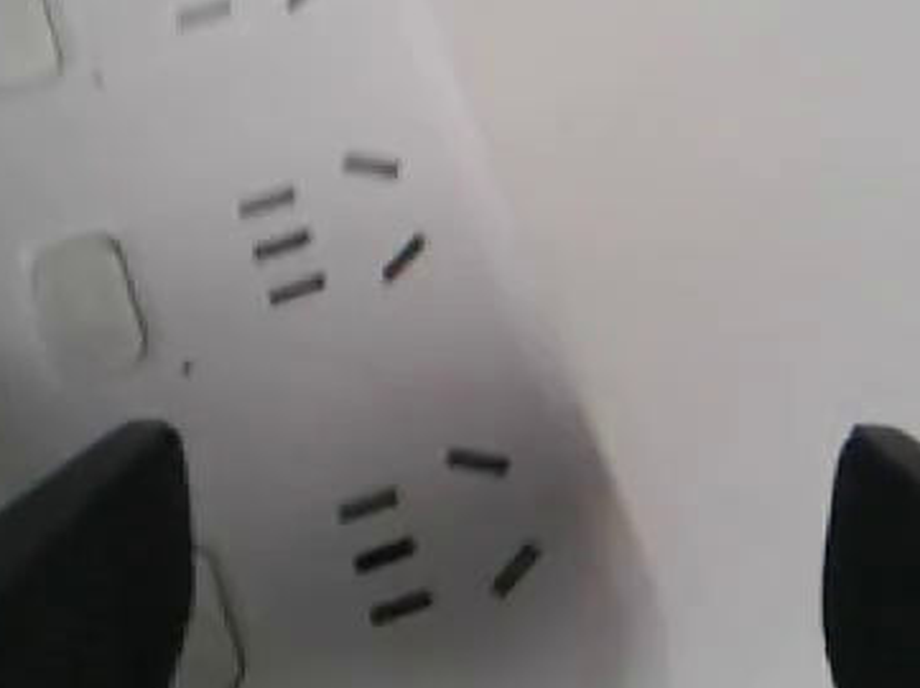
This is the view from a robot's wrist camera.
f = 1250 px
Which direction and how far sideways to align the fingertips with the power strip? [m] Left by 0.036 metres
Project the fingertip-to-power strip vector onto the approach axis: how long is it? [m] 0.053 metres
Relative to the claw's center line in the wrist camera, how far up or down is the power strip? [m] Up by 0.019 metres
